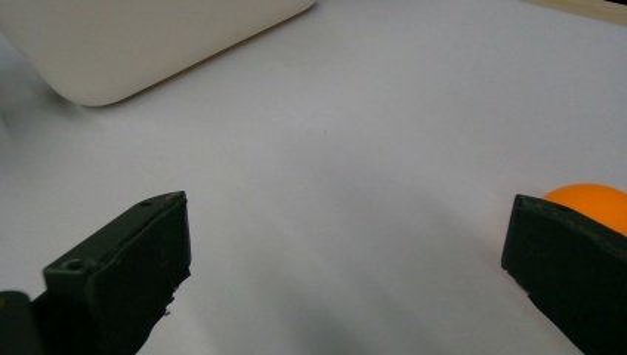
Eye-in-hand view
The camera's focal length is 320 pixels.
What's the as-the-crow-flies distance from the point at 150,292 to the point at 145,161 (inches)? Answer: 6.5 inches.
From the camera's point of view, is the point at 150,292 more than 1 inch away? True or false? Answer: True.
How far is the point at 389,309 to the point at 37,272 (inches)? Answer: 6.8 inches.
